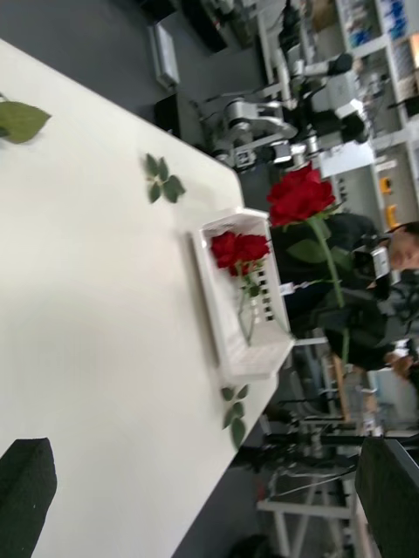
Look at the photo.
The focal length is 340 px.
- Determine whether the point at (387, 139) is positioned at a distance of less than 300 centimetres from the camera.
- no
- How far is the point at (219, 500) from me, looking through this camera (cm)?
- 206.9 centimetres
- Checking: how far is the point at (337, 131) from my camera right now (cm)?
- 203.5 centimetres
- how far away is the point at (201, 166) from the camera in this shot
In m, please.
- 0.878 metres
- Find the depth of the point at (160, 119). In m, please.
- 2.232 metres
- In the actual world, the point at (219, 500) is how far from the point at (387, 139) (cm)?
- 449.4 centimetres
